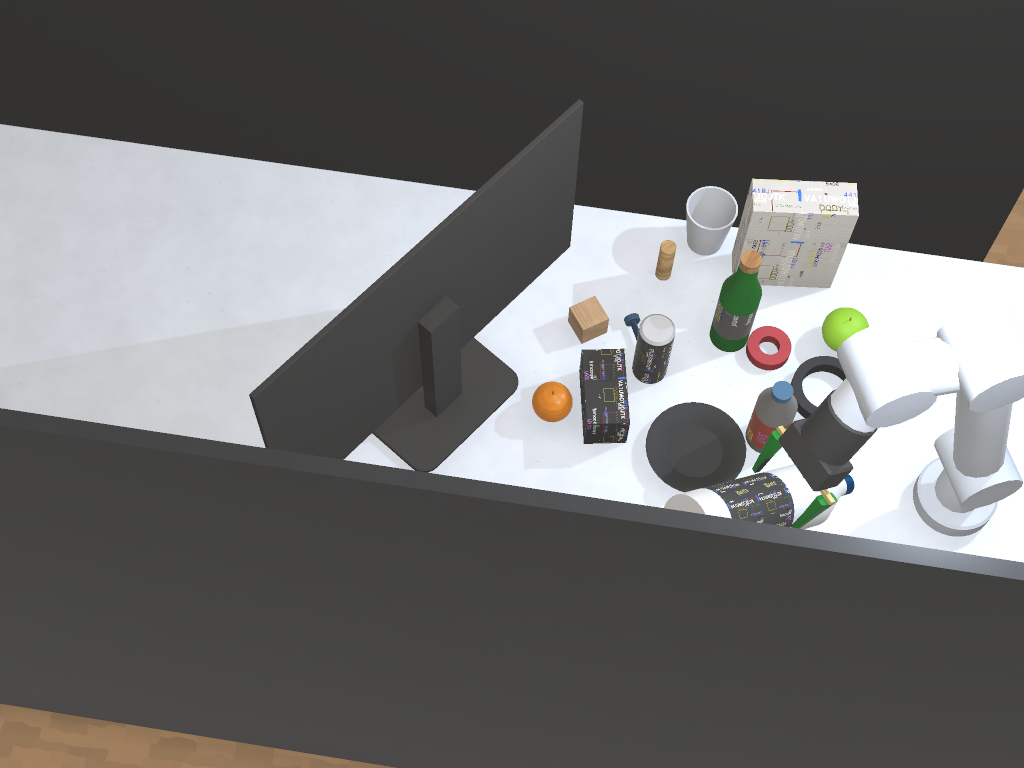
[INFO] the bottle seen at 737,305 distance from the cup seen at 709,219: 0.26 meters
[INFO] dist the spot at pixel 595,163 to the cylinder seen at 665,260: 0.54 meters
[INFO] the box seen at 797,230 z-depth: 2.32 meters
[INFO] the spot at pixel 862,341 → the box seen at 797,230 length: 0.48 meters
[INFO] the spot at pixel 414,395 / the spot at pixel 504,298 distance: 0.20 meters
